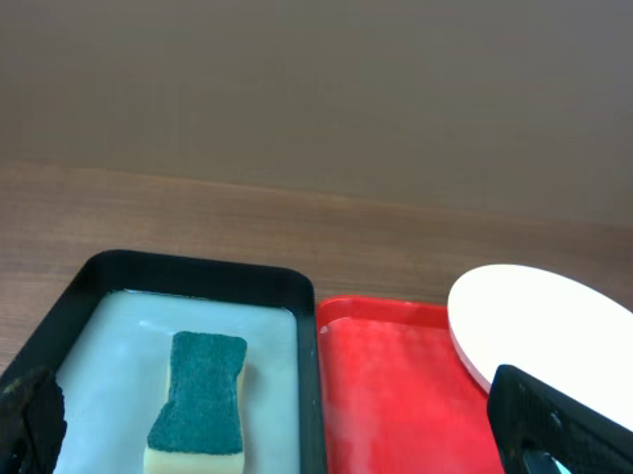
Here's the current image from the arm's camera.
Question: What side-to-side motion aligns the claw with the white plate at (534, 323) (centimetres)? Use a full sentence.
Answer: Measured left/right from the fingertips, the white plate at (534, 323) sits 23.6 cm right.

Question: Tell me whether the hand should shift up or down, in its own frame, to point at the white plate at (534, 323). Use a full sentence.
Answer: For pointing at the white plate at (534, 323), the required vertical shift in the end effector's frame is down.

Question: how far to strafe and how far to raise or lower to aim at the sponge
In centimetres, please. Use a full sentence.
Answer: In its own frame, the gripper should go toward the sponge by 4.4 cm left and 13.1 cm down.

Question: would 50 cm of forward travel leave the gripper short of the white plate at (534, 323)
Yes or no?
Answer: no

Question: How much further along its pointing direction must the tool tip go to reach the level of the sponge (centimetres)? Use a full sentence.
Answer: Along the tool axis, the sponge sits beyond the tool tip by 9.1 cm.

